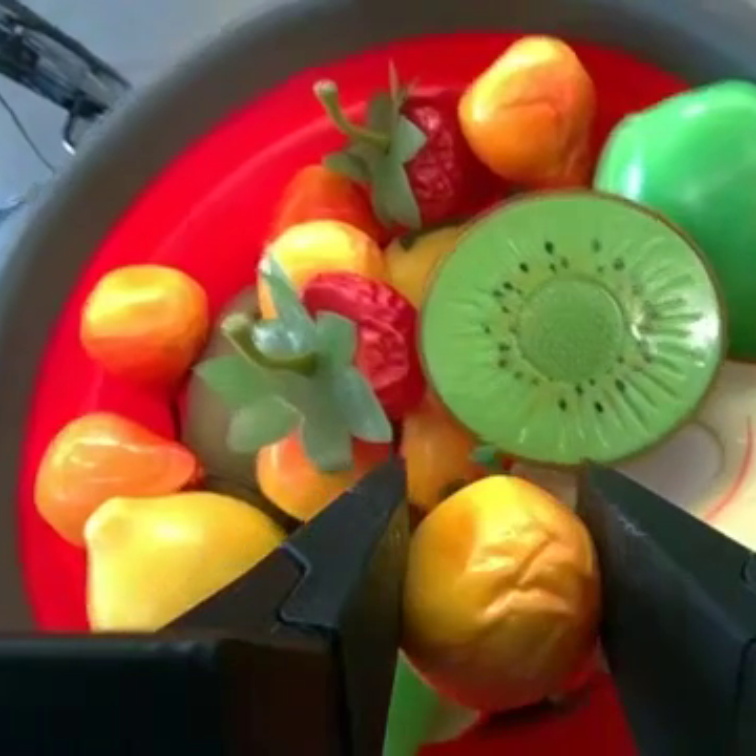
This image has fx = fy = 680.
Question: Estimate the distance between the camera and the kiwi slice. Report lengths in centimetres. Round it. Return JSON.
Answer: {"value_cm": 11}

Question: Please report the distance between the lens and the yellow-orange fruit. Report lengths in centimetres. Round it. Return JSON.
Answer: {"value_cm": 8}

Question: Would the yellow-orange fruit go between two walls 5 cm apart? Return JSON.
Answer: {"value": true}

